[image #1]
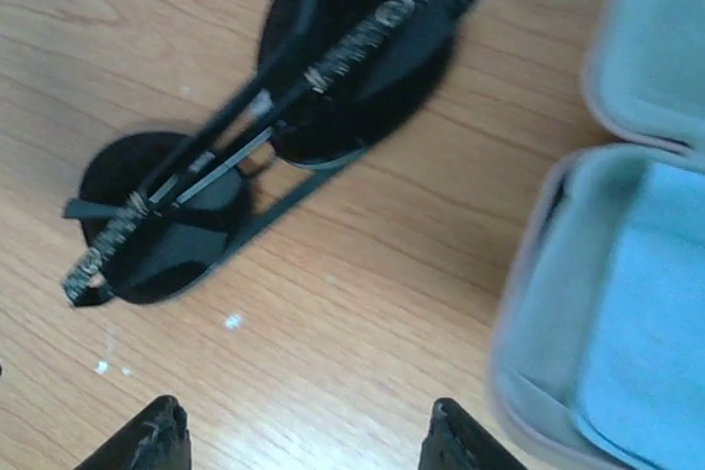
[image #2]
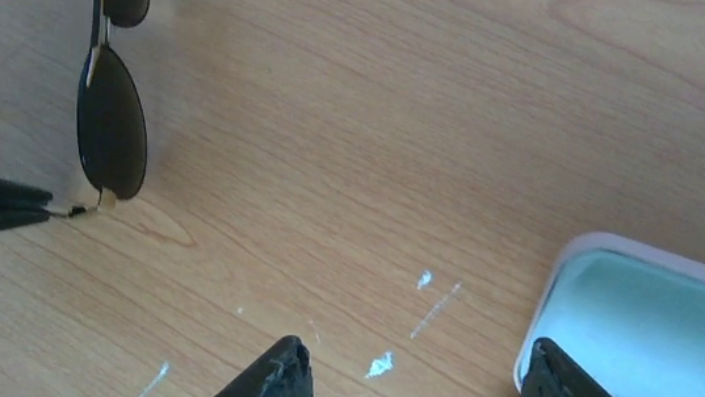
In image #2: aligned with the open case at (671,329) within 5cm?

no

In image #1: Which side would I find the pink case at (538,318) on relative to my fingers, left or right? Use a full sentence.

In the photo, the pink case at (538,318) is found to the right of the gripper.

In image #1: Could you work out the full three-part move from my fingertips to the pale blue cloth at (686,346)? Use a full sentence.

In gripper coordinates, the offset from the fingertips to the pale blue cloth at (686,346) is 7.4cm right, 0.2cm up and 1.7cm forward.

